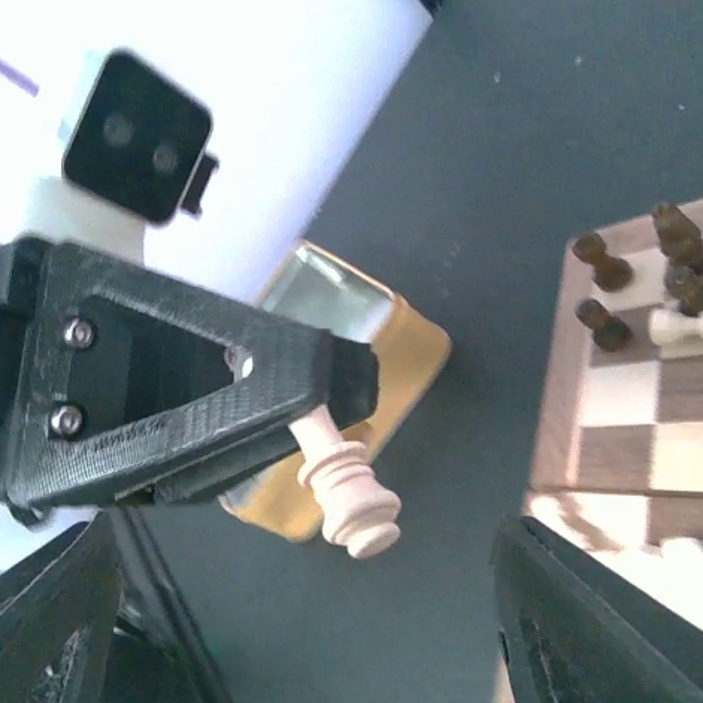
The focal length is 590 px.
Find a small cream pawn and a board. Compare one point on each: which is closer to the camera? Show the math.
Small cream pawn: at (358, 506), depth: about 11.4 cm
Board: at (654, 451), depth: about 23.0 cm
Comparison: 11.4 < 23.0
Answer: small cream pawn
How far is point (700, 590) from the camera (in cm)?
19.6
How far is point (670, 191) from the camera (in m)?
0.314
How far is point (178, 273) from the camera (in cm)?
69.3
